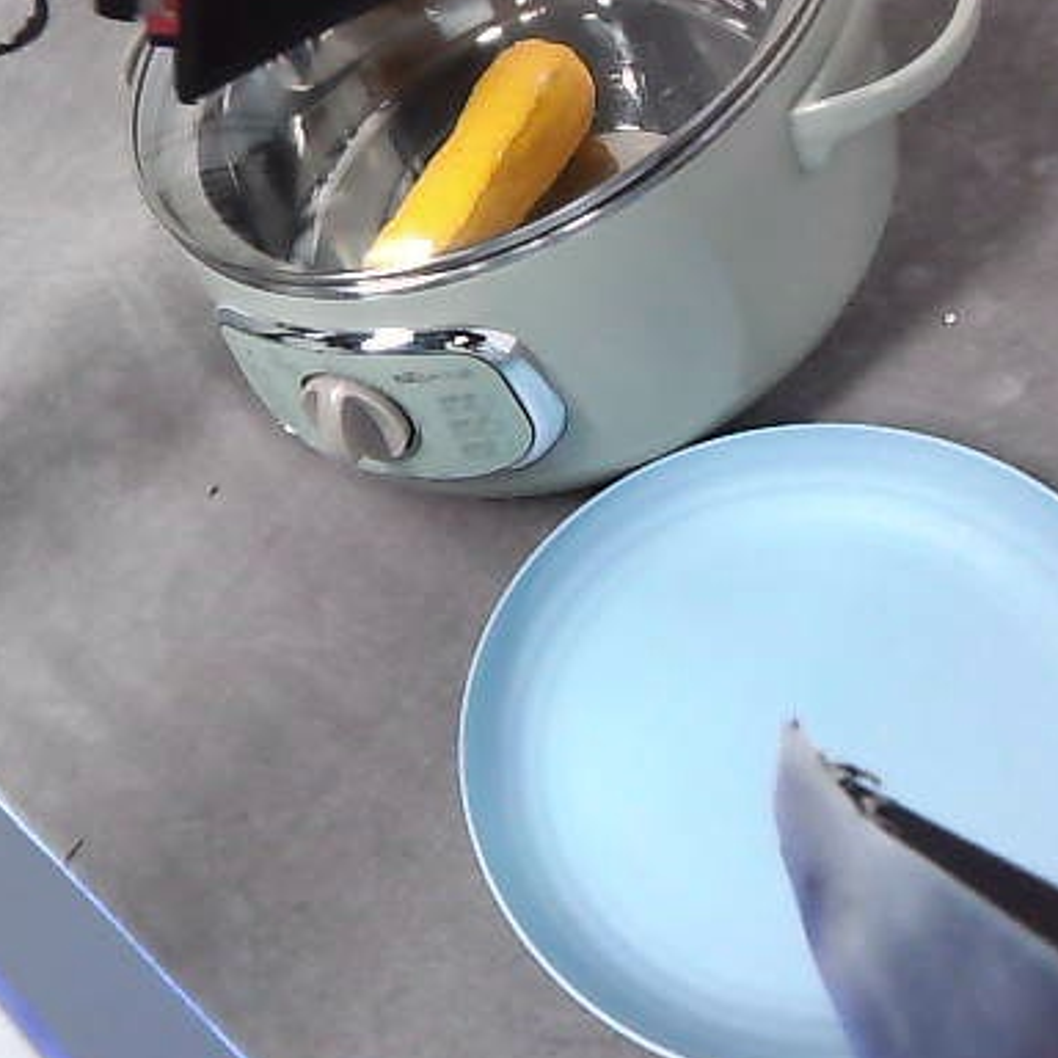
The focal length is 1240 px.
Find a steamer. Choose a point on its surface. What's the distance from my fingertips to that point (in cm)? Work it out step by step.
Where the fingertips would meet: pixel (357, 784), depth ~ 13.4 cm
Steamer: pixel (637, 329), depth ~ 36.7 cm
Forward = object depth - fingertip depth = 36.7 - 13.4 = 23.3 cm
Right of the fingertips ~ 8.3 cm
Down from the fingertips ~ -9.0 cm
Straight-line distance = sqrt(forward**2 + right**2 + down**2) = sqrt(23.3**2 + 8.3**2 + (-9.0)**2) = 26.3 cm
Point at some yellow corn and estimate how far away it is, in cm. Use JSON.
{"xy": [489, 152], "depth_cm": 43.9}
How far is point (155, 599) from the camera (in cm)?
51.5
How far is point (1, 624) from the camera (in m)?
0.544
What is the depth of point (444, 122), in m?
0.505
